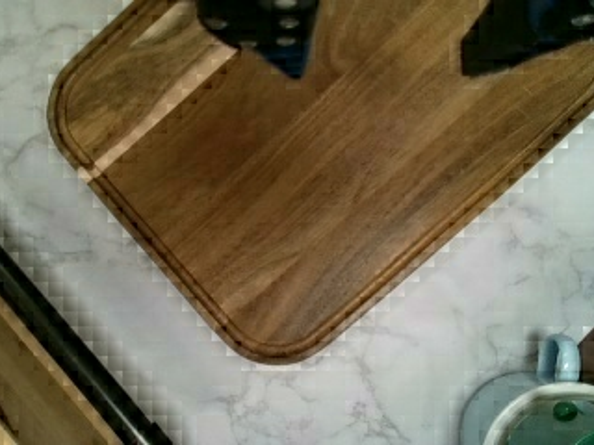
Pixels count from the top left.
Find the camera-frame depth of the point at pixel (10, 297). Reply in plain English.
The depth of the point at pixel (10, 297) is 37.7 centimeters.
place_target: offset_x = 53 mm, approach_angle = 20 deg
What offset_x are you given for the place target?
53 mm
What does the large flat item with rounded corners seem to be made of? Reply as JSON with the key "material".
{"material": "wood"}
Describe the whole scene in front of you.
A large brown board with rounded corners and a groove along its edge lies on a white and grey marbled surface. A light blue cup with something green inside is partly in view at the lower right, and a black-edged item with a wood-coloured part beside it is cut off at the lower left. Dark gripper parts reach in from the top.
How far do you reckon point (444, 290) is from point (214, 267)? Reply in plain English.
A string stretched from point (444, 290) to point (214, 267) would measure 18.2 centimeters.
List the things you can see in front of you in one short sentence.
I can see a board with rounded corners, a light blue cup, a black-edged item at the lower left and dark gripper parts, all over a marbled surface.
